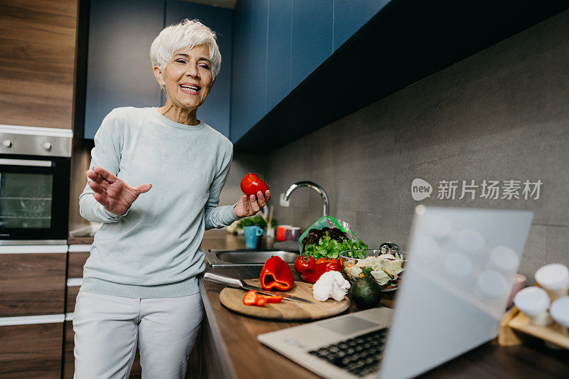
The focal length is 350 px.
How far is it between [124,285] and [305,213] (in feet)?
4.02

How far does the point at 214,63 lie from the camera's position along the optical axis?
4.22 feet

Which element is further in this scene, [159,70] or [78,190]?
[78,190]

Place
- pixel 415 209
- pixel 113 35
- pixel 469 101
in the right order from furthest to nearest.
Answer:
1. pixel 113 35
2. pixel 415 209
3. pixel 469 101

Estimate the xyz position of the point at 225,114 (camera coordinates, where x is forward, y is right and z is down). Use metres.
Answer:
(2.73, -0.46, -0.58)

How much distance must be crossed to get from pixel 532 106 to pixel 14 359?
2554mm

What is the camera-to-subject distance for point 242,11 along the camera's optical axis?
236 centimetres

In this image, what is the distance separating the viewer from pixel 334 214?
68.9 inches

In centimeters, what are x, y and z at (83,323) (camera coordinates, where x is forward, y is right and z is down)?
(107, -61, 40)

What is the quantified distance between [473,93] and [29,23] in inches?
94.9

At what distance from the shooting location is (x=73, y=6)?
215 cm

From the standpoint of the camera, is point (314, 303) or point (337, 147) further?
point (337, 147)

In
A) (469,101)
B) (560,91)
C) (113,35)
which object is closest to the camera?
(560,91)

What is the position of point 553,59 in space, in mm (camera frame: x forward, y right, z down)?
(725, 553, -267)

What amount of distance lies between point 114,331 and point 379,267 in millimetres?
817

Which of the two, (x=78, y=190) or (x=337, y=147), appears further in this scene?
(x=78, y=190)

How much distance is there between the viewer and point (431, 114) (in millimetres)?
1081

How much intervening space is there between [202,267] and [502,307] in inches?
35.9

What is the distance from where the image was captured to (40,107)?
81.4 inches

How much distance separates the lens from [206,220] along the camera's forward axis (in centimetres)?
137

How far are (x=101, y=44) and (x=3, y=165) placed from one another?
1056 millimetres

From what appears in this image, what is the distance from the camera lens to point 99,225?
8.77 feet

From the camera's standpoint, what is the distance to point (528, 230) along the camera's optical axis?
1.90 ft
